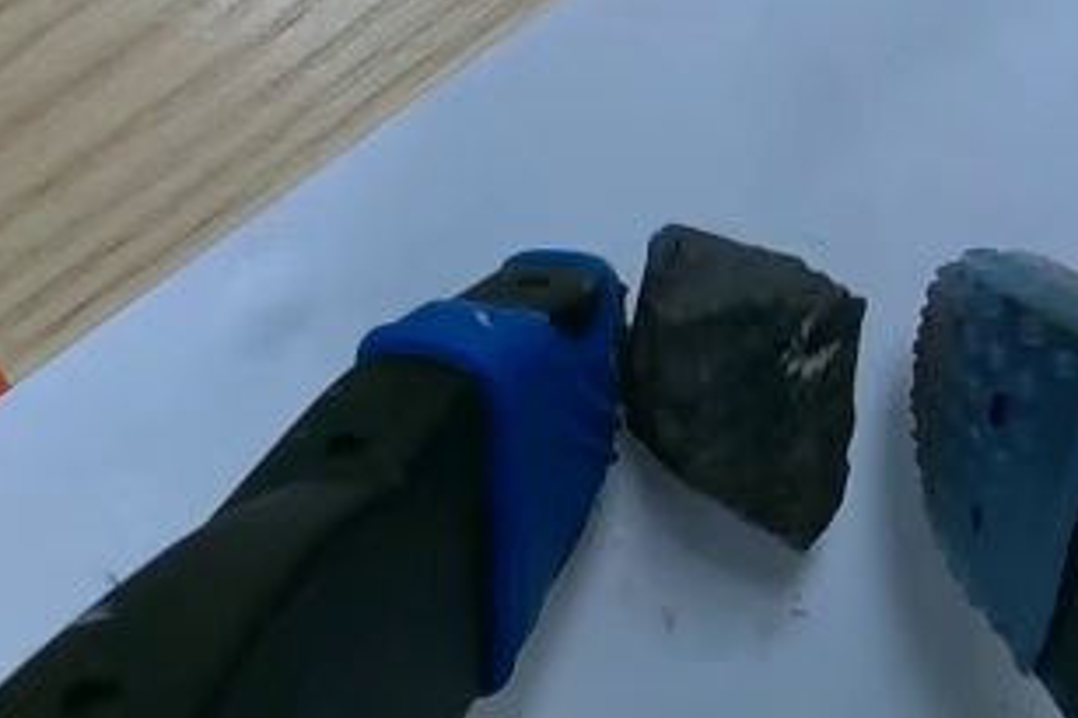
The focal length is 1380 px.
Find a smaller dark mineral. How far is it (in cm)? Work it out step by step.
Position in the image: (740, 337)
Edge pixels: (627, 359), (852, 413)
Span in pixels = sqrt((852 - 627)^2 + (413 - 359)^2) = 231 px
True span: about 2.2 cm
Distance from the camera = focal length * true span / span in pixels = 1380 * 2.2 / 231 = 13.1 cm
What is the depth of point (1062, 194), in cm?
13.1
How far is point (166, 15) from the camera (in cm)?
12.0
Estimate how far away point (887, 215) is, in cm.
12.8
